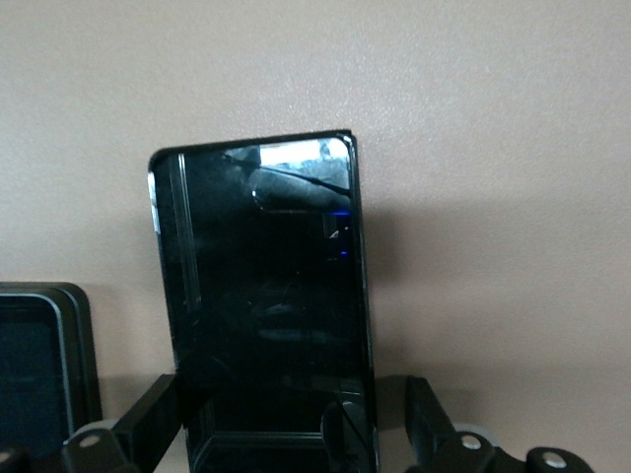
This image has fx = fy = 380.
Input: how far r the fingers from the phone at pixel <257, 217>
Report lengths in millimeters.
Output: Around 80 mm.
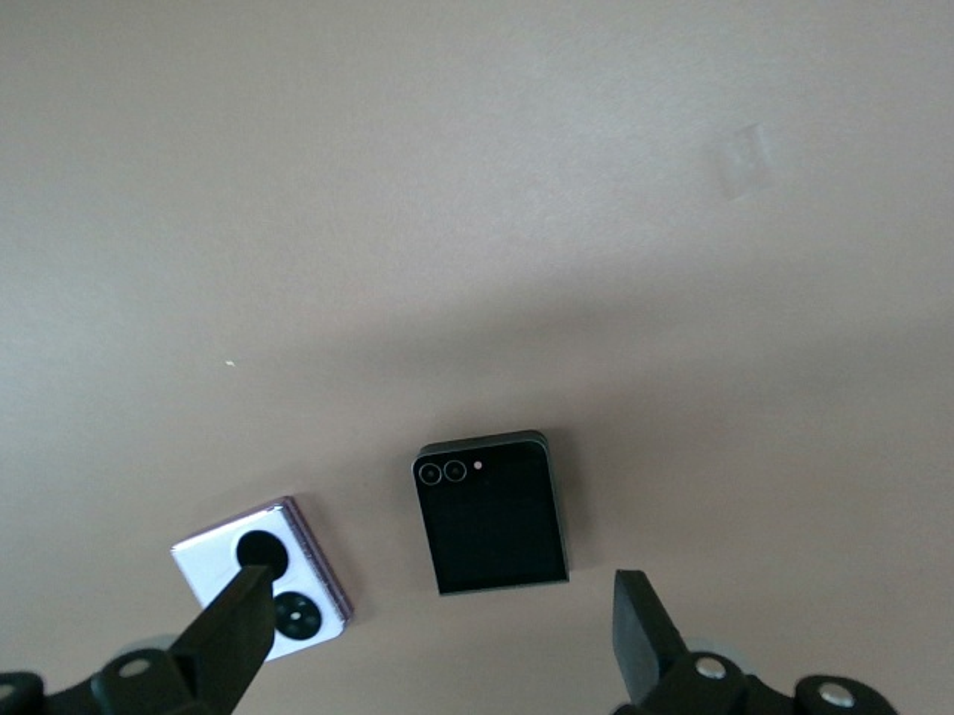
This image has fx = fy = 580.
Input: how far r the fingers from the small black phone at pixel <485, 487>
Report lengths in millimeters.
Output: Around 136 mm.
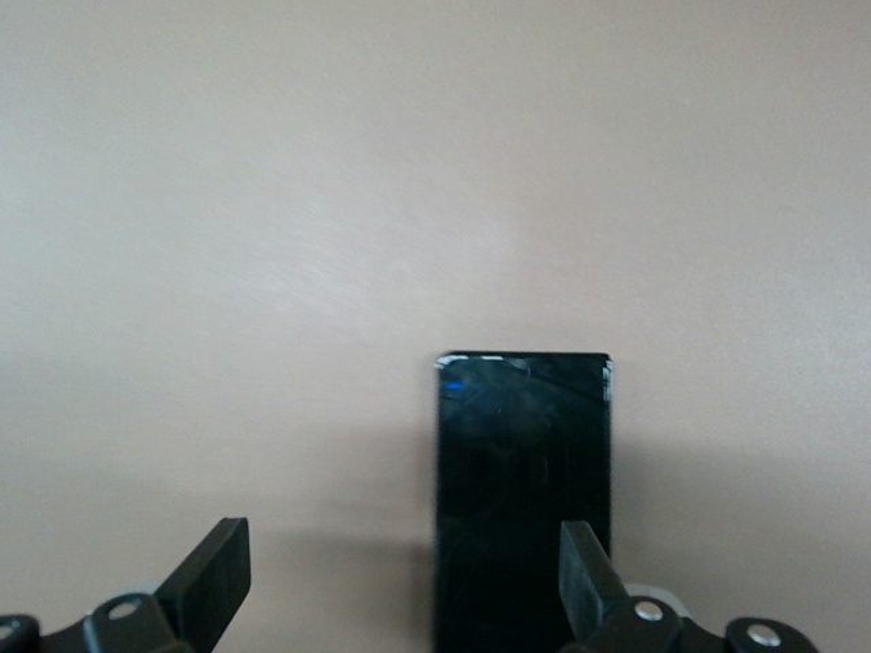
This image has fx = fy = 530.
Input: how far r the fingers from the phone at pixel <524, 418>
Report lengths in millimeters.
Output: Around 66 mm.
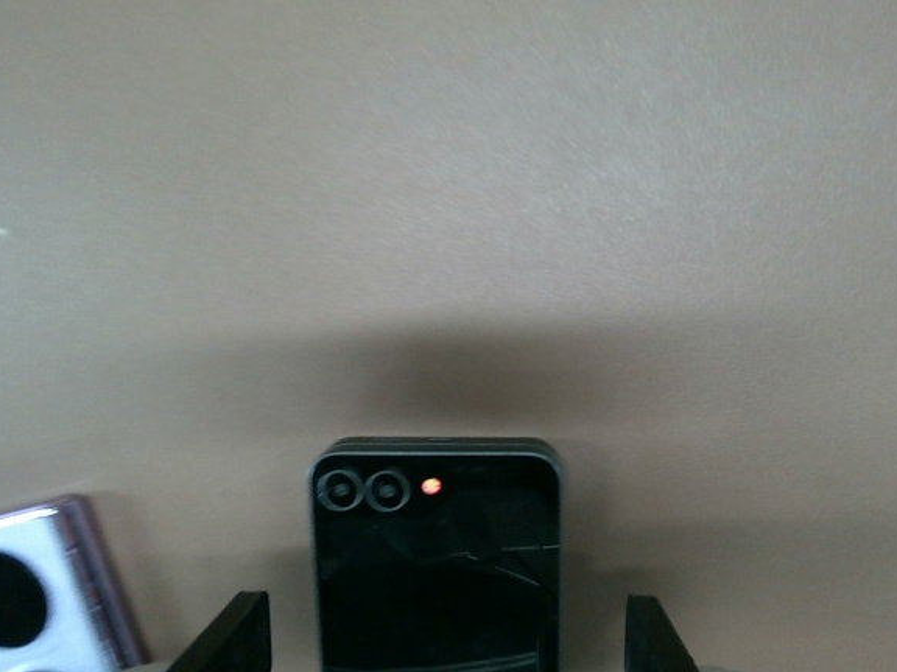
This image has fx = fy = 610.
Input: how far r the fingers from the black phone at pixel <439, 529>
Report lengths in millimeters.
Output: Around 21 mm.
